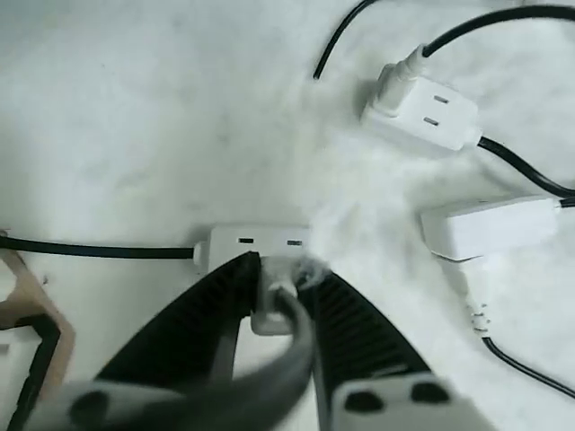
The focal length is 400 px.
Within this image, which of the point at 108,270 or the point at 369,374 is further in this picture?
the point at 108,270

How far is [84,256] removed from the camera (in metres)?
0.198

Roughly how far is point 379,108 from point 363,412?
0.146 m

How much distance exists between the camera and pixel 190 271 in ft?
0.645

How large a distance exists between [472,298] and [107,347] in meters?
0.173

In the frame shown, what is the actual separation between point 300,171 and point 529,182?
11.5 centimetres

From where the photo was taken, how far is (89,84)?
21.6cm

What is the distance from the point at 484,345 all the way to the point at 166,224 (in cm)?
16.2

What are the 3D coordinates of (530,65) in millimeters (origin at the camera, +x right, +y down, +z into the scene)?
(127, -81, 219)

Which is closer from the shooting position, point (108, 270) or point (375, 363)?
point (375, 363)

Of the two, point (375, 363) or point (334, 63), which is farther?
point (334, 63)

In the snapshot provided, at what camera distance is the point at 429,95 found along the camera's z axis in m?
0.197

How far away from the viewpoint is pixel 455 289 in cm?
19.4

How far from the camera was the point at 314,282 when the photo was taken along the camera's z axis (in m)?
0.124

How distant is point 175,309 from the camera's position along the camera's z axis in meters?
0.106

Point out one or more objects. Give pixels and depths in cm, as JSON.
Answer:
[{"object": "socket", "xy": [256, 242], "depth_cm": 19.6}, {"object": "white plug", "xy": [274, 300], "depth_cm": 12.2}]

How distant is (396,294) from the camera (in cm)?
19.4

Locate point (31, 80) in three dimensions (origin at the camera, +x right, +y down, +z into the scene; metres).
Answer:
(-0.141, -0.073, 0.217)
